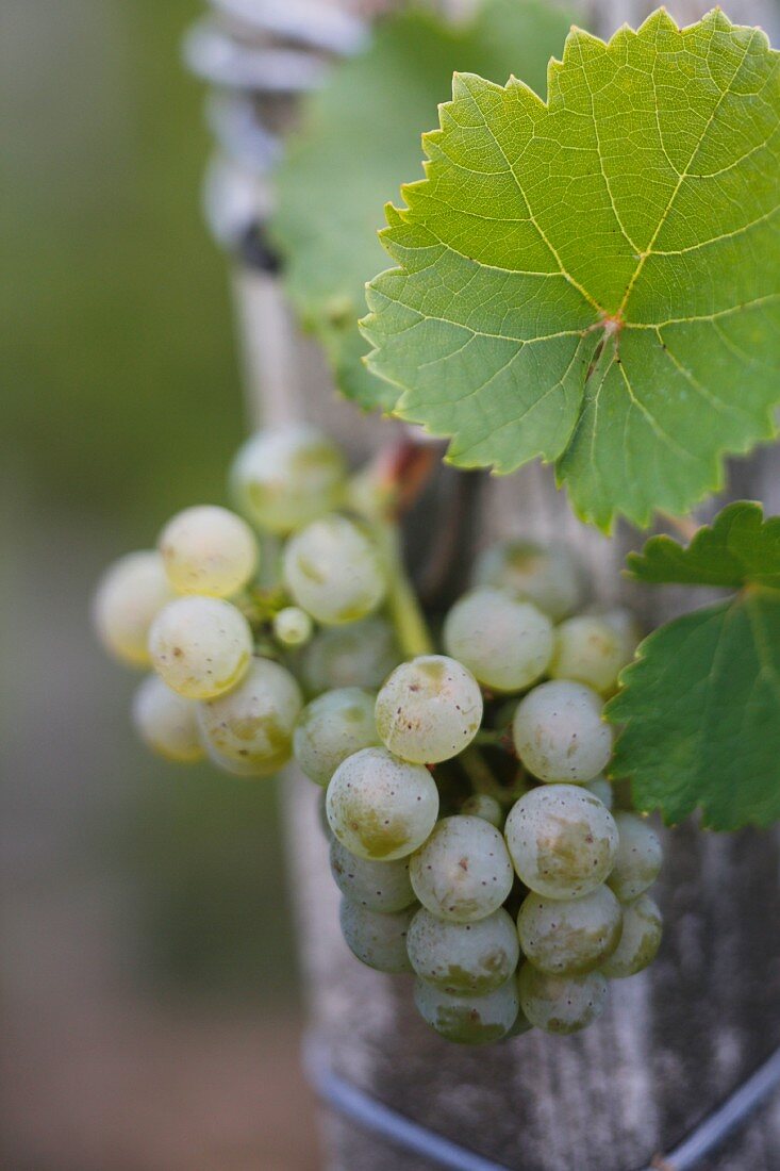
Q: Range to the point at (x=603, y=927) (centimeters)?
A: It's 16.4 centimeters away.
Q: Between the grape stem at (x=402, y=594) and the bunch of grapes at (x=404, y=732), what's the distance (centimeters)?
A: Close to 3.8 centimeters.
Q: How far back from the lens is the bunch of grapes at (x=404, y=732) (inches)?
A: The bunch of grapes at (x=404, y=732) sits about 6.4 inches away.
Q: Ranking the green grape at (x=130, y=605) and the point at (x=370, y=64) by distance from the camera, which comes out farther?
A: The farther one is the point at (x=370, y=64).
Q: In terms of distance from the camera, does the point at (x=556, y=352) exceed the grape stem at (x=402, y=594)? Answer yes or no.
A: No
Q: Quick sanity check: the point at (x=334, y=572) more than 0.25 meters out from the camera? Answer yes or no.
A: No
